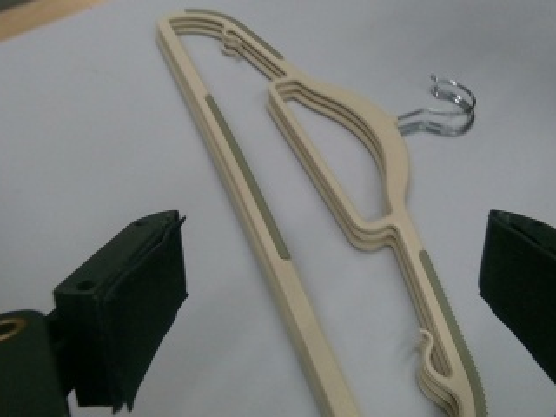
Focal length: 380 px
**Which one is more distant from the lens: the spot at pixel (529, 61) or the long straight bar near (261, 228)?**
The spot at pixel (529, 61) is further away.

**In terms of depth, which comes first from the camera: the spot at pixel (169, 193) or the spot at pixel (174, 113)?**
That's the spot at pixel (169, 193).

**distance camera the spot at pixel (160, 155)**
The depth is 27.8 centimetres.

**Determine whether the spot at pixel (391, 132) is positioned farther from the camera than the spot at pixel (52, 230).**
Yes

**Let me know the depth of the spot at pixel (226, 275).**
22.5 centimetres or so.

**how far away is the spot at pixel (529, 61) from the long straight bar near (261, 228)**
Roughly 30.8 centimetres.

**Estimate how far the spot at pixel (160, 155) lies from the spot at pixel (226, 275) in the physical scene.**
About 11.0 centimetres.

